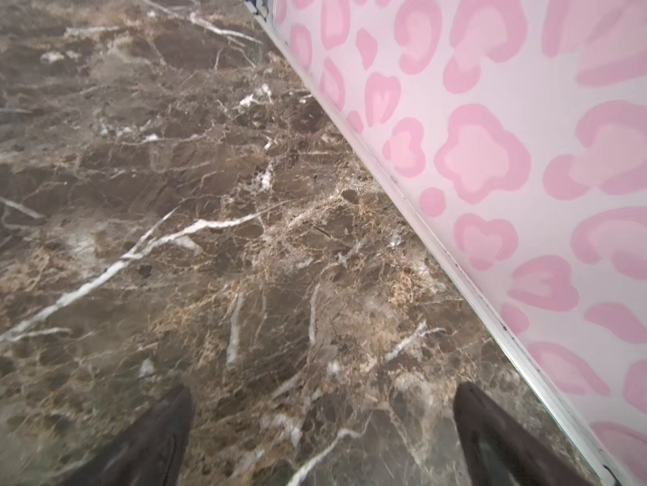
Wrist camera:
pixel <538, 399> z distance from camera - 21.4cm
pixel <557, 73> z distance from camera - 19.8cm
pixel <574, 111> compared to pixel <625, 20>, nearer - pixel <625, 20>
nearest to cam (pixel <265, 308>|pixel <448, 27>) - pixel <265, 308>
